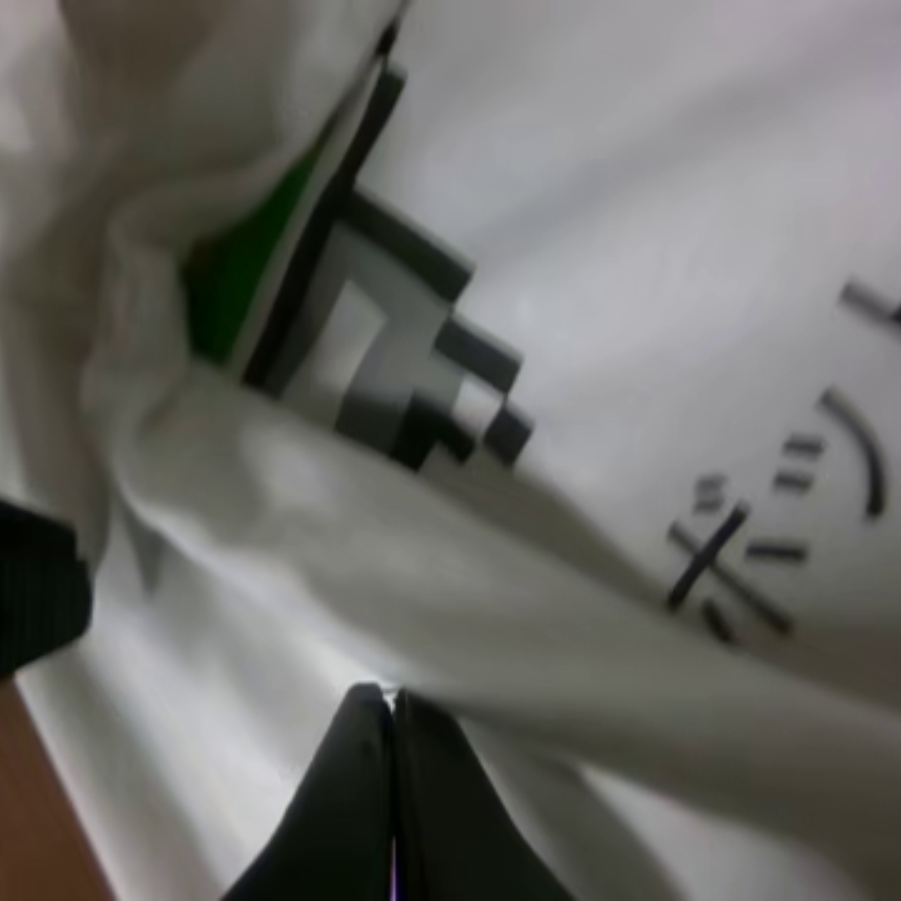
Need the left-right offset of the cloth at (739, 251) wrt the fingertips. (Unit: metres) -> For the cloth at (739, 251): 0.039 m to the right.
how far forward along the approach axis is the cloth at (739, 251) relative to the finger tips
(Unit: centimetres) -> Roughly 2.0 cm.
